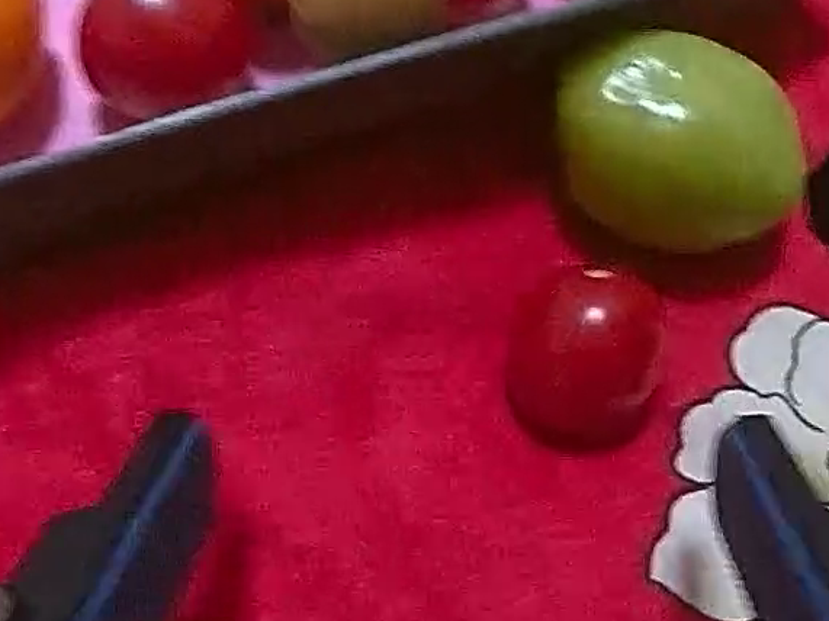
Reading the photo right to left like a line of Arabic text, do you come to the cherry tomato seen at column 585, row 356 before or after the photo's centre? -> Before.
If the image is revealed gradually from the bottom up, which of the cherry tomato seen at column 585, row 356 or the loose green fruit seen at column 675, row 138 appears last? -> The loose green fruit.
